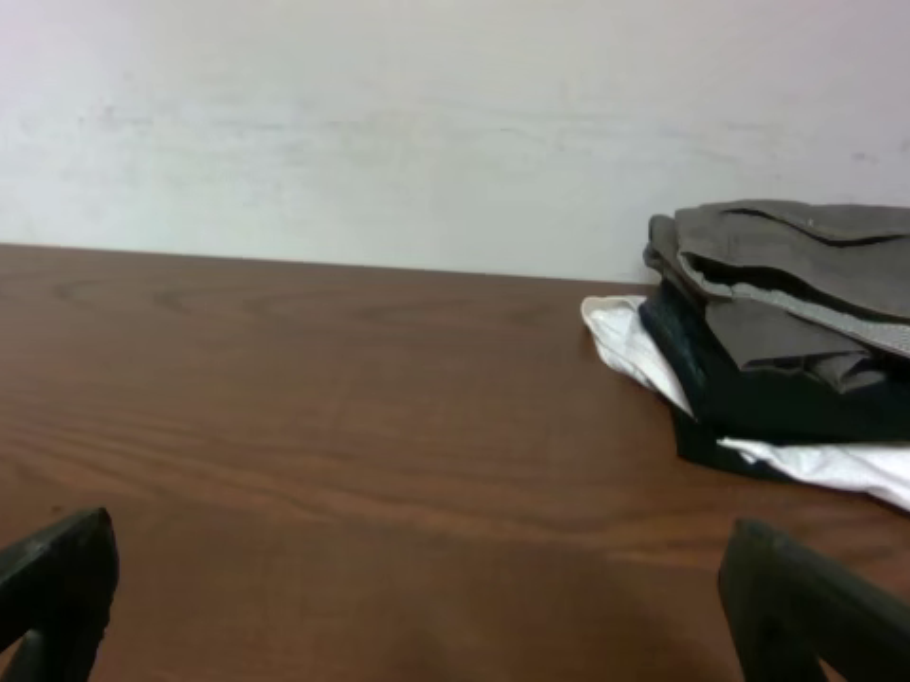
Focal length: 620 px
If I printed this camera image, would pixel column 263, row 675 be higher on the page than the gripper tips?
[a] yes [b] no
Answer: [b]
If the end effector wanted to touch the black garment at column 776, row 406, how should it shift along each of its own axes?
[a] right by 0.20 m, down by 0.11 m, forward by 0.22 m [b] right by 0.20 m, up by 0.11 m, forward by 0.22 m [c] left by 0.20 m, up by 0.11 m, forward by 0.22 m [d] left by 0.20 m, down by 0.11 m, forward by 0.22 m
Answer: [a]
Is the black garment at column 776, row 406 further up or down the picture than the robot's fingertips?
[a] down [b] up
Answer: [b]
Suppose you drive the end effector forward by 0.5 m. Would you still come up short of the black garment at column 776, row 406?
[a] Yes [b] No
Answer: [b]
